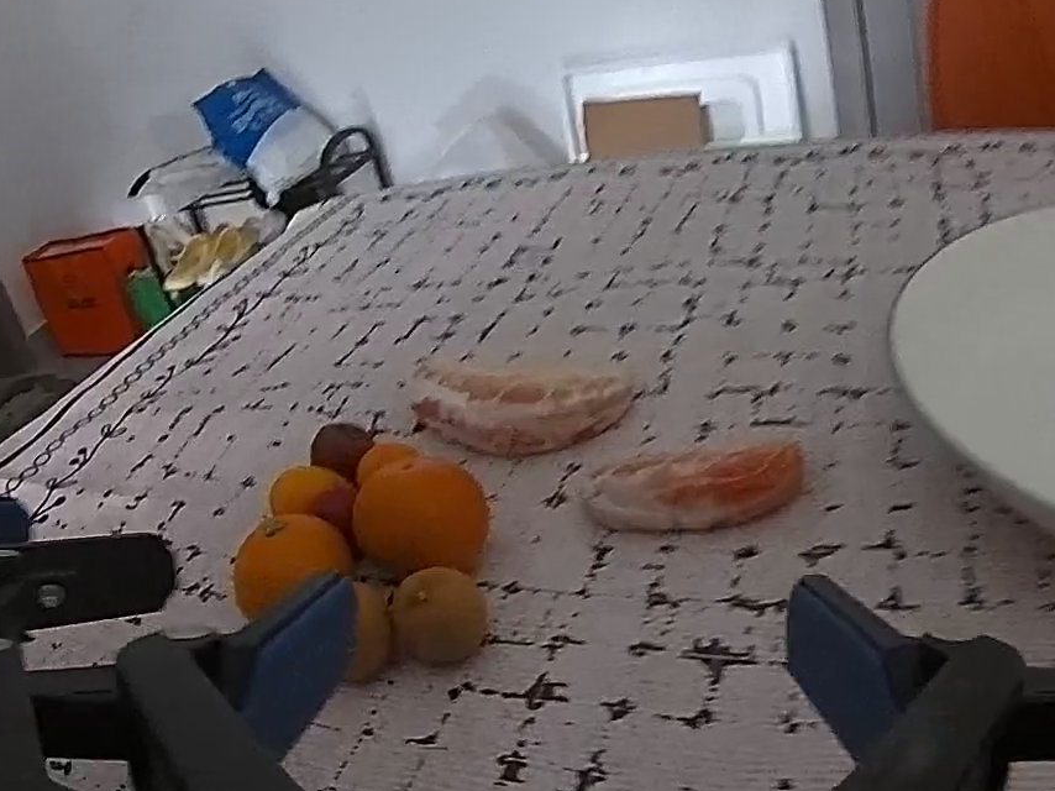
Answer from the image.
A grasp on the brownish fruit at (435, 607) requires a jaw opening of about 0.026 m.
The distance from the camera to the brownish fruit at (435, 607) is 0.237 m.
